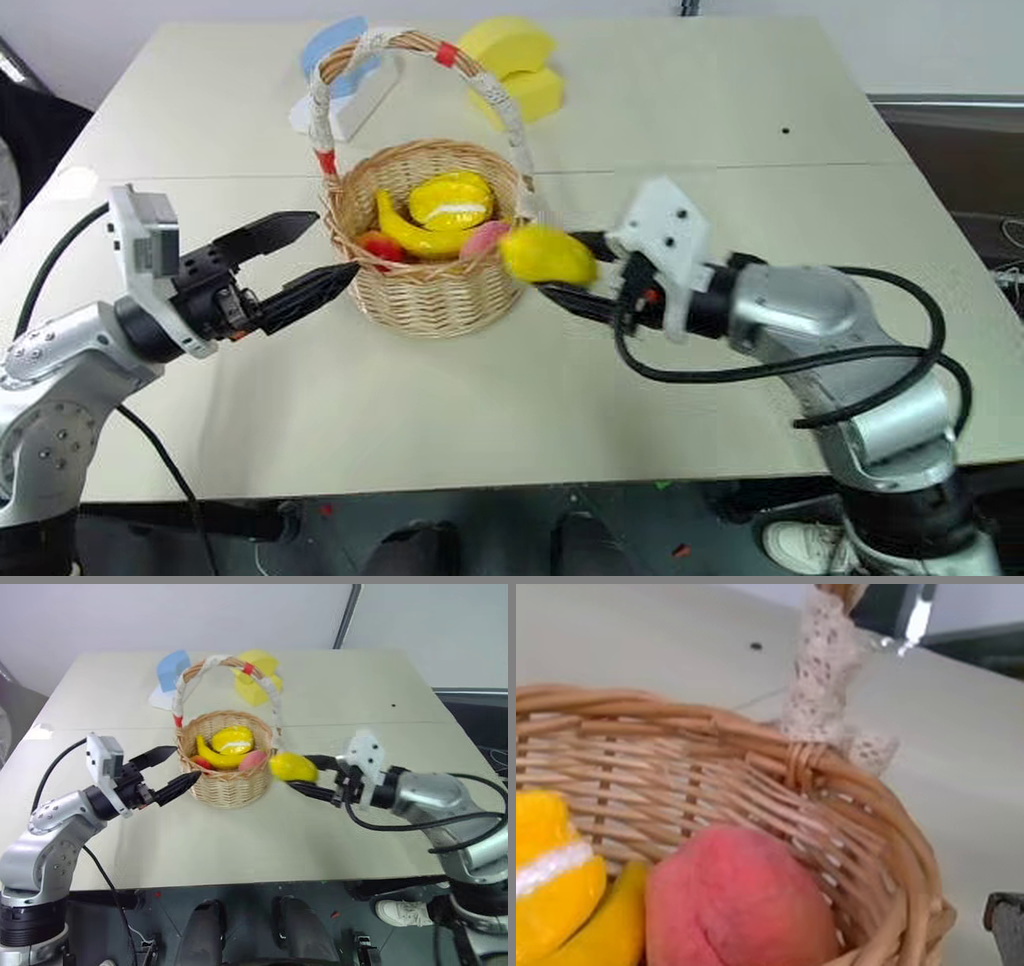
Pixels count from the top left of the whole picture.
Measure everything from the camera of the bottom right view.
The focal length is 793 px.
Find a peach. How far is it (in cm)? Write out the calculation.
Location: (739, 917)
Endpoints: (646, 936), (816, 883)
Apparent span = √((816 - 646)² + (936 - 883)²) = 178 px
True span ≈ 5.5 cm
Distance = focal length × true span / apparent span = 793 × 5.5 / 178 = 24.5 cm
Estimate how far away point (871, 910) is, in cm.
22.6
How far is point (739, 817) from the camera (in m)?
0.28
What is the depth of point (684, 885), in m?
0.25
